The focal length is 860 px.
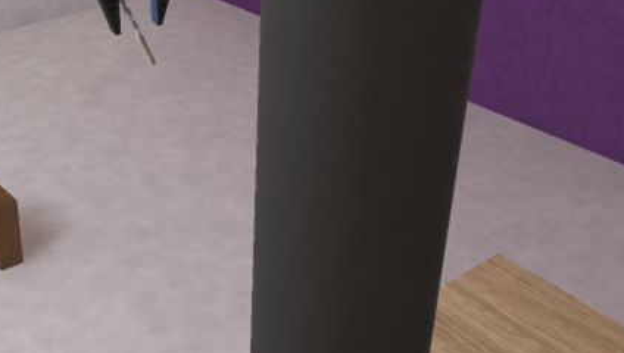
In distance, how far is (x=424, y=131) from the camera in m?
0.304

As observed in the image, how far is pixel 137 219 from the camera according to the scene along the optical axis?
251.1 cm

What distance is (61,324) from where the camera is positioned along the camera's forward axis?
2.079 meters

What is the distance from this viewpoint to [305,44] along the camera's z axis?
11.55 inches

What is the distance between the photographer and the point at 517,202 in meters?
2.831
